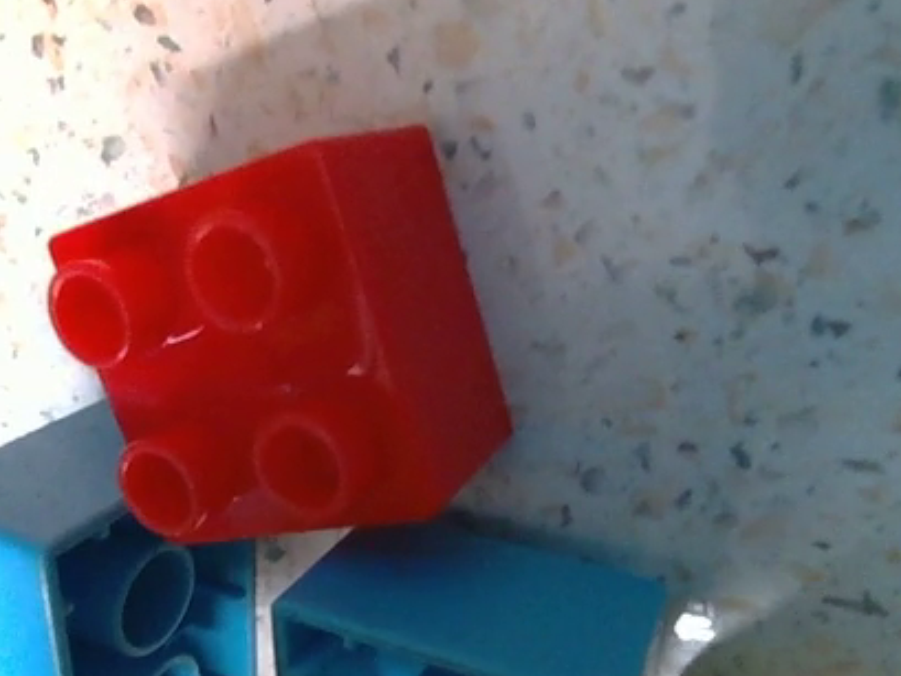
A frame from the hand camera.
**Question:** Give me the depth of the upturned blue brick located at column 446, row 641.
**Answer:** ~2.7 inches

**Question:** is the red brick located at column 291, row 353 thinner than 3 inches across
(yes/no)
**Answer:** yes

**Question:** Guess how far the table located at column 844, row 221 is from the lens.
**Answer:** ~2.7 inches

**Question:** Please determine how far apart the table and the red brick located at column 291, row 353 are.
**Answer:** ~1.8 inches

